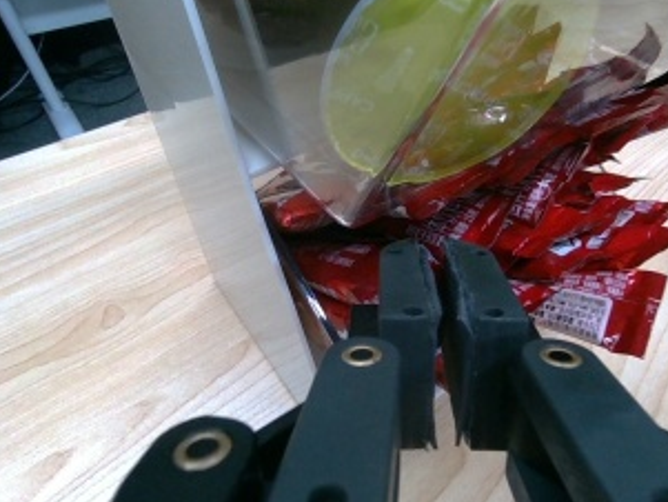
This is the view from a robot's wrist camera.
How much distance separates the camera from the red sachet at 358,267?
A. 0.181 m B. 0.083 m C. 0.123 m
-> C
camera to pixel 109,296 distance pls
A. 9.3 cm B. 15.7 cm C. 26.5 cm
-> C
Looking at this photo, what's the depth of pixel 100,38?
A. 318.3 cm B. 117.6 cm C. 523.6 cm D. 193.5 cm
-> D
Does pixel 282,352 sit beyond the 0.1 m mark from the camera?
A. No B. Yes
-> B
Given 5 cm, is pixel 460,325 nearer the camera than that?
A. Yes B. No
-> B
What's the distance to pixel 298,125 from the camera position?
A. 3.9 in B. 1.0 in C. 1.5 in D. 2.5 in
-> A
